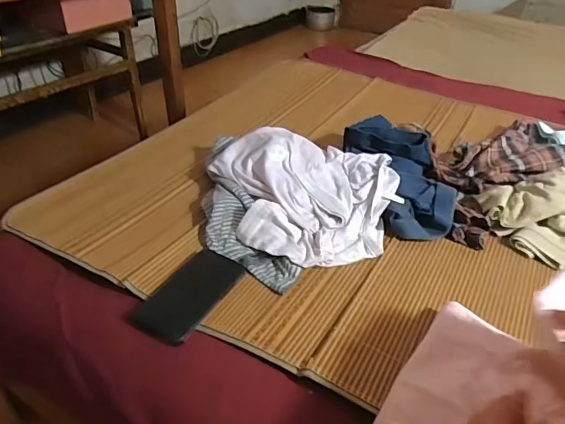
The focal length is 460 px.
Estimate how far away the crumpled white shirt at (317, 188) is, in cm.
80.9
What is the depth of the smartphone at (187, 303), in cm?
64.3
